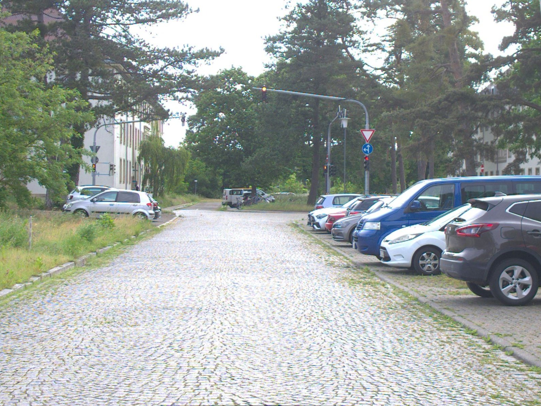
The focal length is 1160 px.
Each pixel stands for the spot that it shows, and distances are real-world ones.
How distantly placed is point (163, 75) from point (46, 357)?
59295mm

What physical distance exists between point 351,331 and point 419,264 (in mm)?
10189

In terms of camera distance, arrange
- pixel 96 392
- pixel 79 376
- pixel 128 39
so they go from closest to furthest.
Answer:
pixel 96 392 → pixel 79 376 → pixel 128 39

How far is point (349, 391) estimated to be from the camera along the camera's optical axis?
885 cm

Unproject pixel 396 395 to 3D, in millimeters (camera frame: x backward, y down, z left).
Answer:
(-8832, 1450, -959)

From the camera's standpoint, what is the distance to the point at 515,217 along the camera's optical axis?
16.5 metres

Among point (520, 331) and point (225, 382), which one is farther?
point (520, 331)

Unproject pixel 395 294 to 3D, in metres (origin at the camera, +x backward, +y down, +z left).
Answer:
(-18.90, 1.47, -2.03)

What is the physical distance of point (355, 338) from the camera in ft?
40.2

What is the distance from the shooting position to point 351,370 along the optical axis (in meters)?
9.97

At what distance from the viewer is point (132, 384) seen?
914 cm

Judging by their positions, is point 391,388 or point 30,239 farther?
point 30,239

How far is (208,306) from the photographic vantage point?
1513cm

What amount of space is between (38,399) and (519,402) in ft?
11.9

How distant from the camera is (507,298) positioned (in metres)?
16.3

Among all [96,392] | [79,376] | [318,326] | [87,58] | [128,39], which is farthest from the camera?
[128,39]

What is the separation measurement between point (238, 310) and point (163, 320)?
137 centimetres

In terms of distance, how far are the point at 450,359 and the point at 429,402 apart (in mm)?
2444

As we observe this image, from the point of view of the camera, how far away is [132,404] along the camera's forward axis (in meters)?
8.26

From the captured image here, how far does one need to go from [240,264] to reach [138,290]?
645 centimetres

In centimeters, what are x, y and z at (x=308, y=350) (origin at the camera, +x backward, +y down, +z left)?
(-1114, 140, -36)

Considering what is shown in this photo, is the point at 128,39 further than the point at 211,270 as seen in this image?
Yes

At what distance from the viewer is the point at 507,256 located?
16331 millimetres
